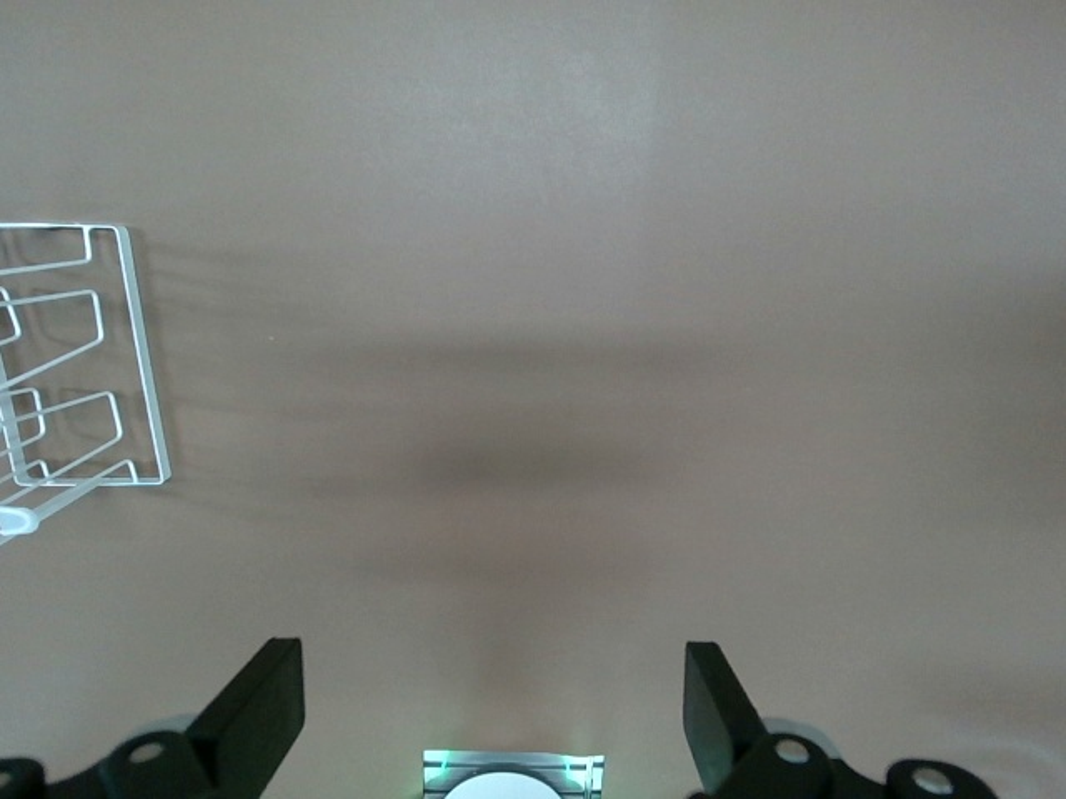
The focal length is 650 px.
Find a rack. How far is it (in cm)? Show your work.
Location: (79, 400)
Edge pixels: (84, 223), (84, 495)
Span in the image = 495 - 223 = 272 px
Physical span ≈ 23.5 cm
Distance = focal length · physical span / span in the image = 650 · 23.5 / 272 = 56.2 cm
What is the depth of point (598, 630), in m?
0.651
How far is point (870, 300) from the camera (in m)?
0.550
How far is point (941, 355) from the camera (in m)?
0.565
